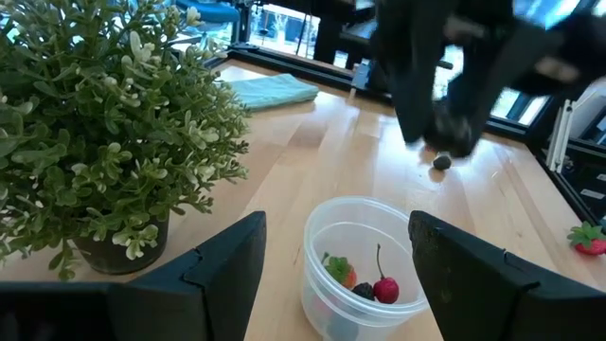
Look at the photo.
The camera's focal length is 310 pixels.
### In this gripper-camera shot, is the cup at [365, 258] positioned more than 90 mm from the fingertips, measured point to point? Format: JSON
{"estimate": true}

### hey, in this photo is the plant at [105, 134] on the left or right side of the cup at [365, 258]? Format: JSON
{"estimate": "left"}

### Would the fingertips undershoot the plant at [105, 134] if the gripper advanced 30 mm? Format: JSON
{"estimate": true}

